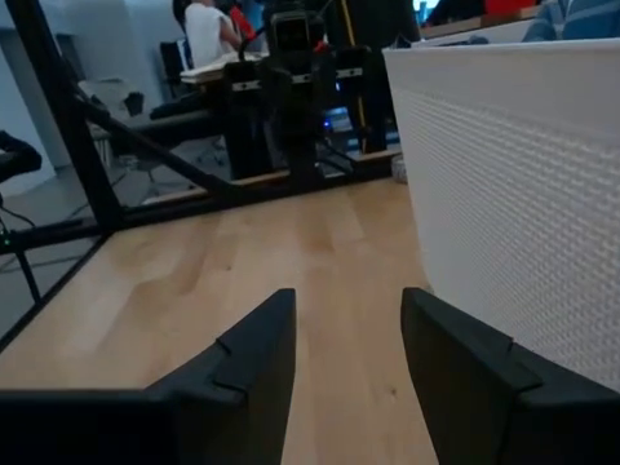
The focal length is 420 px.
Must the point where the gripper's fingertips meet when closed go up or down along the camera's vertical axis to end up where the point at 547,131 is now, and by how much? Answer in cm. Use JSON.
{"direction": "up", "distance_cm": 5.2}

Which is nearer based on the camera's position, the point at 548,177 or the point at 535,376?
the point at 535,376

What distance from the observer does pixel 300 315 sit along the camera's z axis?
407 mm

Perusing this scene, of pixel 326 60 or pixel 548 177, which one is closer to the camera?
pixel 548 177

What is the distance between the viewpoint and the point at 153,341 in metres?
0.414

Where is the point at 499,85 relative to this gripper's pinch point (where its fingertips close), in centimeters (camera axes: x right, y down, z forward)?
(6.1, -7.4, 4.9)

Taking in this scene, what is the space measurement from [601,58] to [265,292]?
0.393 m

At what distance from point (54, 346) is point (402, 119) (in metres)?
0.415

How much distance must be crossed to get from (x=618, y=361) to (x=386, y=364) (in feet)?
0.674

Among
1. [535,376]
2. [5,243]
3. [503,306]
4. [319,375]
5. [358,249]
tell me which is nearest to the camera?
[535,376]

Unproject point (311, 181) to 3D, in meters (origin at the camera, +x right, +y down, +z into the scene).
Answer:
(0.003, -0.091, 0.751)

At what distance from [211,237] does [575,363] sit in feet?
1.806

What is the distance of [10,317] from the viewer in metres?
0.519

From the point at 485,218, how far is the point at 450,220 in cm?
5.9

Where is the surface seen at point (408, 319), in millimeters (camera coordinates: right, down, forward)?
(24, 21, 100)

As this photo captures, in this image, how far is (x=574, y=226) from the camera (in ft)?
0.446

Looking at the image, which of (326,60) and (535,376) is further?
(326,60)

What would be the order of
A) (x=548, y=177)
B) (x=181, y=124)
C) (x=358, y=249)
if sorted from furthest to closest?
1. (x=181, y=124)
2. (x=358, y=249)
3. (x=548, y=177)

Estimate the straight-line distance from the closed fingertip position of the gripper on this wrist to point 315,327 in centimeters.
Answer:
28.6

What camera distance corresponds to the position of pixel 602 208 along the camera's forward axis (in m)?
0.121

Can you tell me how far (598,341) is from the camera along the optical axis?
13.9 cm

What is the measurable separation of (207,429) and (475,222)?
0.206m

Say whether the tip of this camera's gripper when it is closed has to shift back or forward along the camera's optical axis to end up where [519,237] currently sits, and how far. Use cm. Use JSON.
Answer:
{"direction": "forward", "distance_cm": 6.9}

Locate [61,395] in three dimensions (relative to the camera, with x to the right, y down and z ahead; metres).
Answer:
(-0.021, 0.014, 0.036)

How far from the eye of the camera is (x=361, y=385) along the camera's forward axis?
1.015 feet

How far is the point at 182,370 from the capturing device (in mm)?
65

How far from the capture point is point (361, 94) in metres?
0.577
